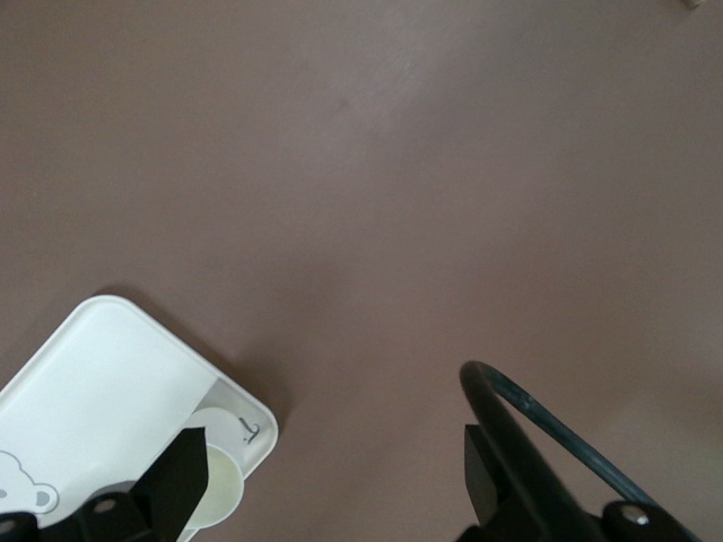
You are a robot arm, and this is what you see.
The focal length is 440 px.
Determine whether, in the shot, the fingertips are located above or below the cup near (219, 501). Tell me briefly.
The fingertips appear above the cup near (219, 501) in the shot.

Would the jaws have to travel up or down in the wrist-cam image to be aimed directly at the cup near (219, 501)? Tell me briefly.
Down from the camera's view.

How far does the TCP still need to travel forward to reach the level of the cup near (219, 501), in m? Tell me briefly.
0.17 m along the approach axis.

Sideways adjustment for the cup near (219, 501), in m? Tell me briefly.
Roughly 0.11 m to the left for the cup near (219, 501).

